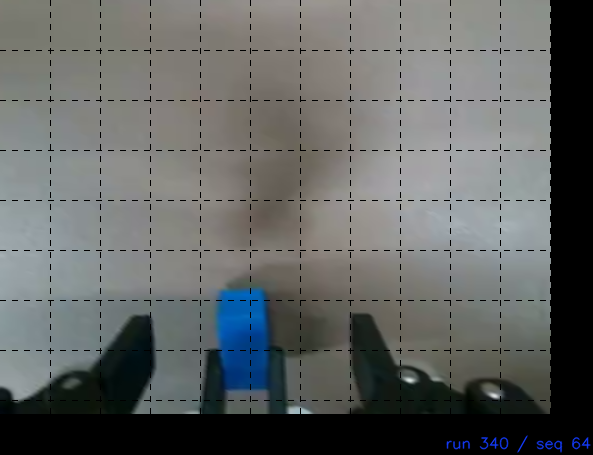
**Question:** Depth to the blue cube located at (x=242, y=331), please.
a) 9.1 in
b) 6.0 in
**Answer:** b

